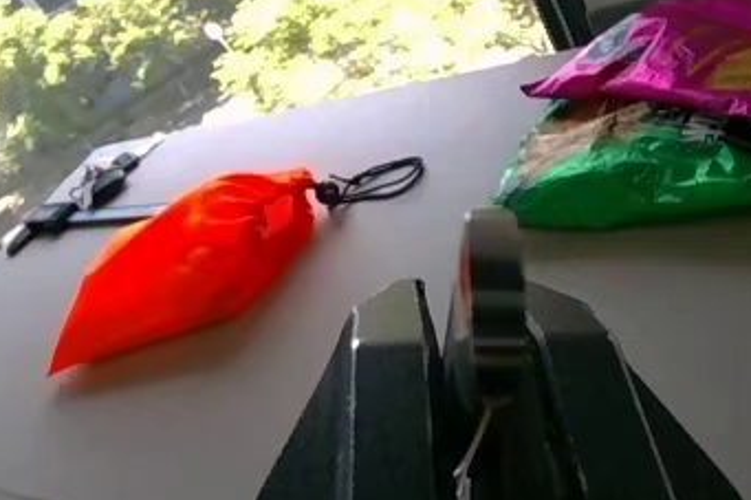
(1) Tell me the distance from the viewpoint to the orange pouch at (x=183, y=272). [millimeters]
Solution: 536 millimeters
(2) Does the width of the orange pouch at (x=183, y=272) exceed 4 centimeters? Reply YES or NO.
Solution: YES
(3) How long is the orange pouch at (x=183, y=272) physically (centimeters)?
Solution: 18.5 centimeters
